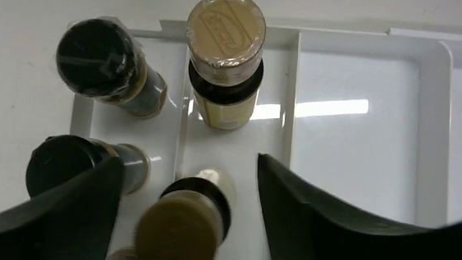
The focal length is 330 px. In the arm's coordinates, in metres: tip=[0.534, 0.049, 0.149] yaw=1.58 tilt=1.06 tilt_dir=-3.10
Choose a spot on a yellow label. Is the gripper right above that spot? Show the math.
Yellow label: pixel (218, 116)
Where the gripper would land: (202, 170)
Gap right in the picture ≈ 0.014 m
Gap up in the picture ≈ 0.028 m
Picture right, in the arm's axes = (cos(yaw), sin(yaw)) = (cos(1.58), sin(1.58)) = (-0.009, 1.000)
Picture up, in the arm's axes = (-sin(yaw), cos(yaw)) = (-1.000, -0.009)
Move = gap right * picture right + gap up * picture up = 0.014 * (-0.009, 1.000) + 0.028 * (-1.000, -0.009) = (-0.028, 0.014) m
Goal = tip + move = (0.534, 0.049) + (-0.028, 0.014) = (0.506, 0.063) m
Length of the move = sqrt((-0.028)^2 + 0.014^2) = 0.031 m
Lined up (within 0.02 m)? 0.031 >= 0.02, so no
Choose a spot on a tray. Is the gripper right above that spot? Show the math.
Tray: pixel (308, 62)
Where the gripper would land: (202, 170)
Gap right in the picture ≈ 0.086 m
Gap up in the picture ≈ 0.083 m
Picture right, in the arm's axes = (cos(yaw), sin(yaw)) = (cos(1.58), sin(1.58)) = (-0.009, 1.000)
Picture up, in the arm's axes = (-sin(yaw), cos(yaw)) = (-1.000, -0.009)
Move = gap right * picture right + gap up * picture up = 0.086 * (-0.009, 1.000) + 0.083 * (-1.000, -0.009) = (-0.084, 0.085) m
Goal = tip + move = (0.534, 0.049) + (-0.084, 0.085) = (0.450, 0.134) m
Length of the move = sqrt((-0.084)^2 + 0.085^2) = 0.120 m
Lined up (within 0.02 m)? 0.120 >= 0.02, so no
